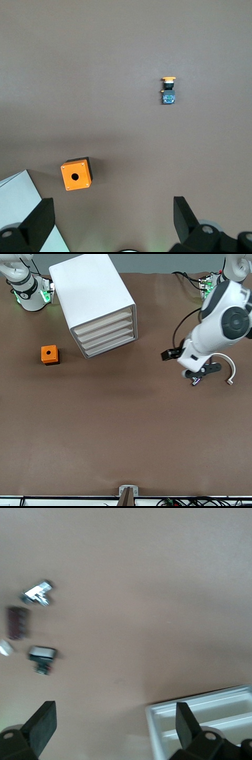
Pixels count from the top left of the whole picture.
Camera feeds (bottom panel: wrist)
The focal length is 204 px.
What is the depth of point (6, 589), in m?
0.377
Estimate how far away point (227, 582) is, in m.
0.415
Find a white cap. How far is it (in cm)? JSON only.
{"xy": [42, 656], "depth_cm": 41.0}
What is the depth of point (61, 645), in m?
0.435
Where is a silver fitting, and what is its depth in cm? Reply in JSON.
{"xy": [38, 594], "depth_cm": 36.9}
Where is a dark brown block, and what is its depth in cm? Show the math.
Location: (17, 622)
Edge pixels: (17, 606), (17, 640)
Span in pixels = 640 - 606 = 34 px
Physical span ≈ 6.4 cm
Distance = focal length × physical span / span in pixels = 204 × 6.4 / 34 = 38.4 cm
